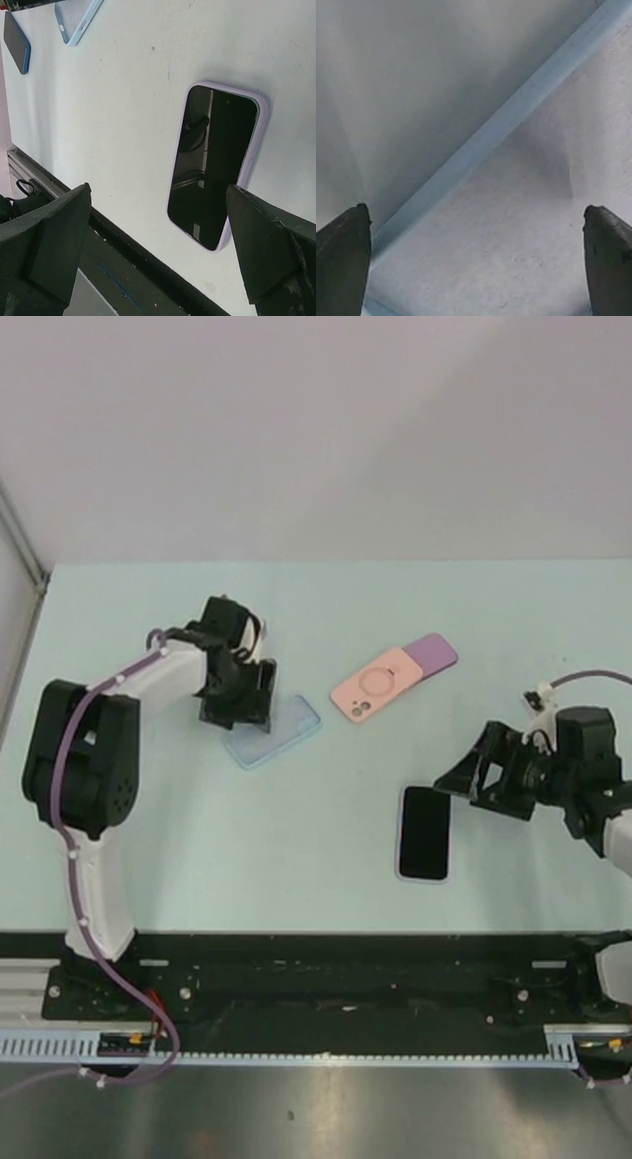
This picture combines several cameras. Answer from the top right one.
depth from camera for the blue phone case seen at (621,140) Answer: approximately 15.4 centimetres
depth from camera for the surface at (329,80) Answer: approximately 13.6 centimetres
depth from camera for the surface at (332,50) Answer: approximately 13.2 centimetres
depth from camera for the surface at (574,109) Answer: approximately 14.8 centimetres
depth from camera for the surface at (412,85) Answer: approximately 13.9 centimetres
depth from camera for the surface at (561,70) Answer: approximately 14.1 centimetres
